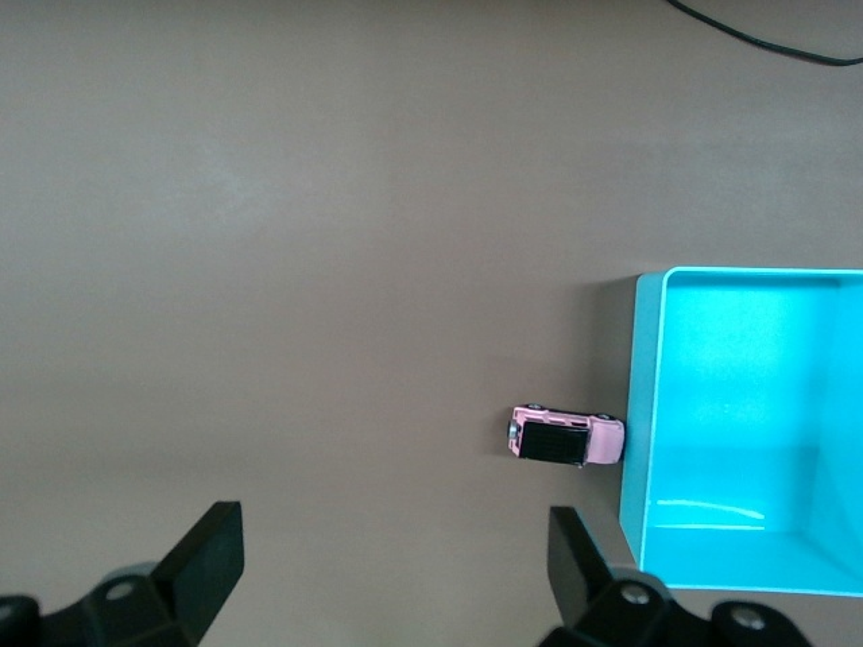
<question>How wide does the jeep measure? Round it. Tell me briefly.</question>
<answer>In reality, the jeep is 0.06 meters wide.</answer>
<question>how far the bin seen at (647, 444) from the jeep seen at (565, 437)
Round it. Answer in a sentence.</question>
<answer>distance from the bin to the jeep is roughly 0.08 meters</answer>
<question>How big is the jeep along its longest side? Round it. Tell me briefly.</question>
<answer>At full length, the jeep measures close to 0.13 meters.</answer>
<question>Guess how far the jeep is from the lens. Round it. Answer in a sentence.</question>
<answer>In camera coordinates, the jeep has a depth of 0.55 meters.</answer>
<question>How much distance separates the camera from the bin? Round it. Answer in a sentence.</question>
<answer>The distance from the camera to the bin comes out to 0.52 meters.</answer>
